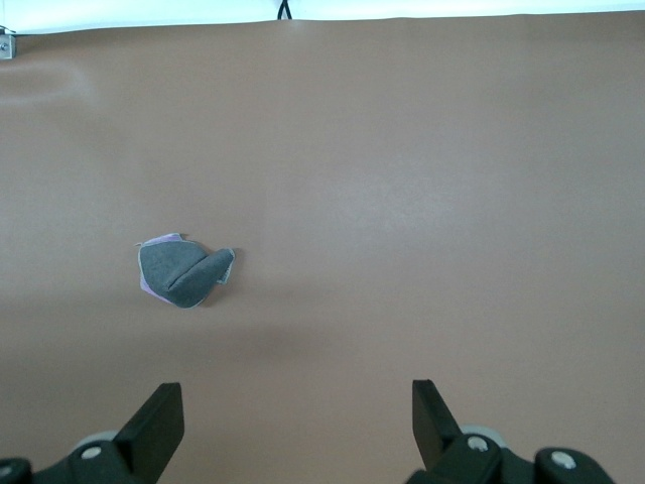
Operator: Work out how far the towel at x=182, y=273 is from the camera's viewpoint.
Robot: Around 59.0 cm.
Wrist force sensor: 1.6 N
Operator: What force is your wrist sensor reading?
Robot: 1.6 N
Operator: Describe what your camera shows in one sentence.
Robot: A small crumpled grey cloth with some light purple showing lies on a plain tan surface, with two black gripper fingers at the bottom of the view.
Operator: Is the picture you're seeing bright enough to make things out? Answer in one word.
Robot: Yes
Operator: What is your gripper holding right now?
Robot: Nothing, it's empty
